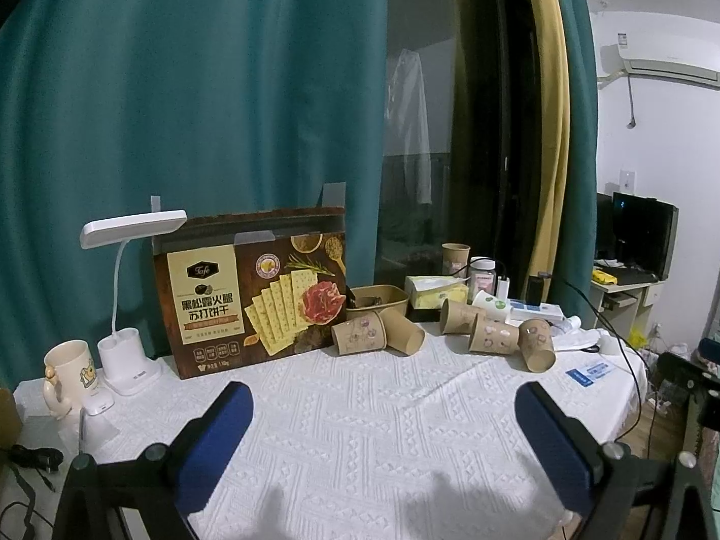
If something struck the white desk lamp @ <128, 367> on its right as seen in the photo, would the white desk lamp @ <128, 367> move toward the middle or the edge of the frame? Answer in JSON. -> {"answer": "the edge"}
Seen from the camera, does reaching the brown paper cup @ <404, 335> from its right put the hand between the white desk lamp @ <128, 367> and the brown paper cup @ <404, 335>? Answer in JSON. -> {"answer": "no"}
